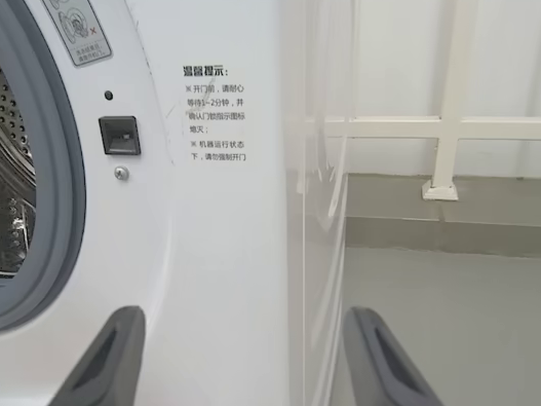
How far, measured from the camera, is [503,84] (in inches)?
48.89

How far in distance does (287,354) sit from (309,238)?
0.260ft

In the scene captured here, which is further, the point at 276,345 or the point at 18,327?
the point at 18,327

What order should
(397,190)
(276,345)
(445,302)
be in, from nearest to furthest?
(276,345)
(445,302)
(397,190)

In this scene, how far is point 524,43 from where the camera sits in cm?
120.3

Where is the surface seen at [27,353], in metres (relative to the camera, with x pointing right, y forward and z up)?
(-0.205, 0.395, -0.125)

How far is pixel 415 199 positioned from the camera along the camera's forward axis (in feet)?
4.089

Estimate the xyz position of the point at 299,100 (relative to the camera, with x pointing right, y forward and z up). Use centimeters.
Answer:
(1.4, 28.3, 5.4)

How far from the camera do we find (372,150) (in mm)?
1346

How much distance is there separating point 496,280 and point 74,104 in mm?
963

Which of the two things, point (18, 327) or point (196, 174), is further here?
point (18, 327)

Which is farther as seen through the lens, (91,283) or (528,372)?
(528,372)

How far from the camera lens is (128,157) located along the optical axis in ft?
0.999

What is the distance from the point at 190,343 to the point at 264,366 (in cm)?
5.2

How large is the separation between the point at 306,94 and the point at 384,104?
1.040 meters

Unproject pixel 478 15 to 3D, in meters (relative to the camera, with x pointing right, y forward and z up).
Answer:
(0.449, 1.205, 0.400)

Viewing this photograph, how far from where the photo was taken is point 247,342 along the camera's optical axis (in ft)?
1.036

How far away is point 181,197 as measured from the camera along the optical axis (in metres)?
0.284

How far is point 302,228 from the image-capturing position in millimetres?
318

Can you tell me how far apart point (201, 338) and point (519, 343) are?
72.7 cm

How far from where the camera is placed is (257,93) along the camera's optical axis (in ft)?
0.838

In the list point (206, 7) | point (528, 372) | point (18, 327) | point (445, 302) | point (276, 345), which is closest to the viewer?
point (206, 7)

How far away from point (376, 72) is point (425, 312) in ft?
1.978
